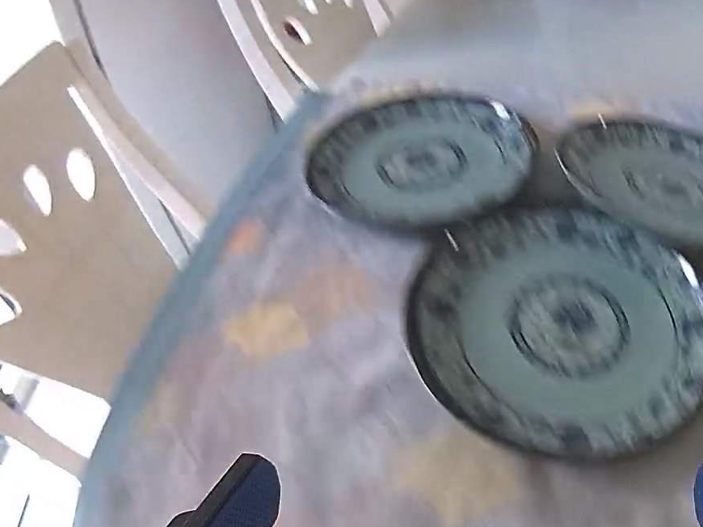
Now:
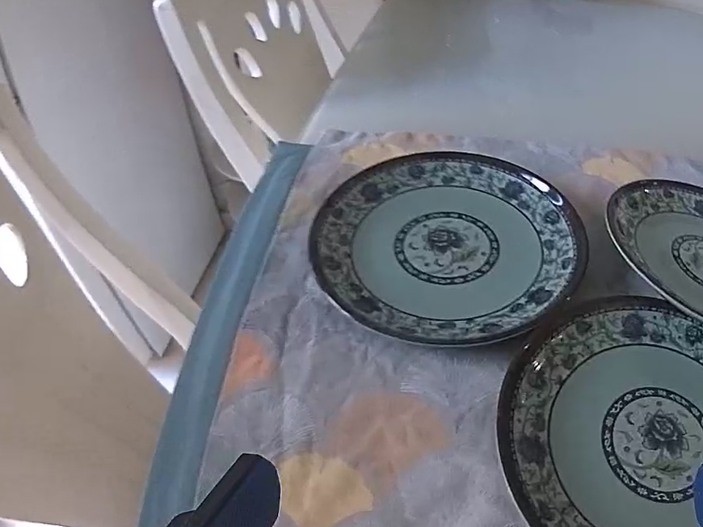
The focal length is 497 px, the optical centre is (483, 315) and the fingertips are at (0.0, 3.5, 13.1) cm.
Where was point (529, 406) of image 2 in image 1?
[449, 279]
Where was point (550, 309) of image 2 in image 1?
[489, 209]
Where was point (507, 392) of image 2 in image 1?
[424, 264]
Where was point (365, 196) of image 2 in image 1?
[363, 125]
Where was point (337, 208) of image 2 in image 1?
[337, 133]
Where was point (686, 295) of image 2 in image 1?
[630, 209]
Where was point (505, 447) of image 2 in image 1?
[412, 307]
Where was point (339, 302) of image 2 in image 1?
[322, 200]
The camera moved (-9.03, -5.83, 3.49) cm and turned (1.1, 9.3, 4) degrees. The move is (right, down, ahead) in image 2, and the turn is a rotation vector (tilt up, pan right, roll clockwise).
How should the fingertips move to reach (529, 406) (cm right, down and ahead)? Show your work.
Match in image 1: (449, 279)
Lens distortion: small
Corrected for the turn = (449, 279) rotated by (-1.1, -9.3, -4) degrees = (364, 293)
Shift in x = 364 - 529 = -165 px
Pixels from centre = 364 - 483 = -119 px
Depth = (focal length × move right - pixels from centre × move ahead) / shift = (497 × (-9.03) - (-119) × 3.49) / (-165) = (-4487.91 - (-415.31)) / (-165) = -4072.6 / (-165) = 24.7 cm
Right of the camera = (x - centre x) × depth / focal length = (529 - 483) × 24.7 / 497 = 2.3 cm
Down from the camera = (y - centre y) × depth / focal length = (406 - 315) × 24.7 / 497 = 4.5 cm
Offset = (right, down, depth) - fingertips = (2.3, 4.5, 24.7) - (0.0, 3.5, 13.1) = (2.3, 1.0, 11.6) cm
Between the fingers? no
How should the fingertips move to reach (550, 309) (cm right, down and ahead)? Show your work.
Match in image 1: (489, 209)
Lens distortion: small
Corrected for the turn = (489, 209) rotated by (-1.1, -9.3, -4) degrees = (401, 220)
Shift in x = 401 - 550 = -149 px
Pixels from centre = 401 - 483 = -82 px
Depth = (focal length × move right - pixels from centre × move ahead) / shift = (497 × (-9.03) - (-82) × 3.49) / (-149) = (-4487.91 - (-286.18)) / (-149) = -4201.73 / (-149) = 28.2 cm
Right of the camera = (x - centre x) × depth / focal length = (550 - 483) × 28.2 / 497 = 3.8 cm
Down from the camera = (y - centre y) × depth / focal length = (309 - 315) × 28.2 / 497 = -0.3 cm
Offset = (right, down, depth) - fingertips = (3.8, -0.3, 28.2) - (0.0, 3.5, 13.1) = (3.8, -3.8, 15.1) cm
Between the fingers? no
